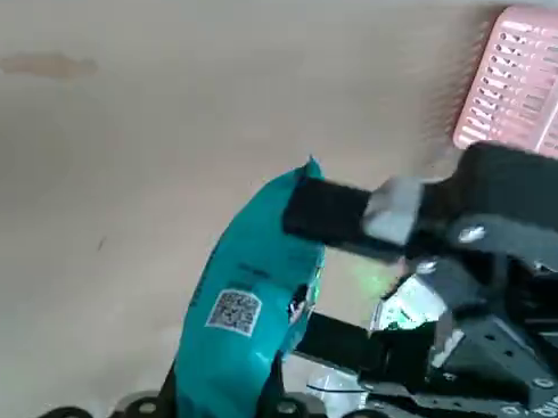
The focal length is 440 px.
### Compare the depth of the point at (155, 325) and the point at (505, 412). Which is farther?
point at (155, 325)

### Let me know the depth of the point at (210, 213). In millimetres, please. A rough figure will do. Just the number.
571

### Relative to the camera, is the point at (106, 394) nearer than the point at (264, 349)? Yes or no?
No.

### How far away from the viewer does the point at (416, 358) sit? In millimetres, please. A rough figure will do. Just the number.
189

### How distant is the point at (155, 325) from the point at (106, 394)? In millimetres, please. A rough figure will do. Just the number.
135

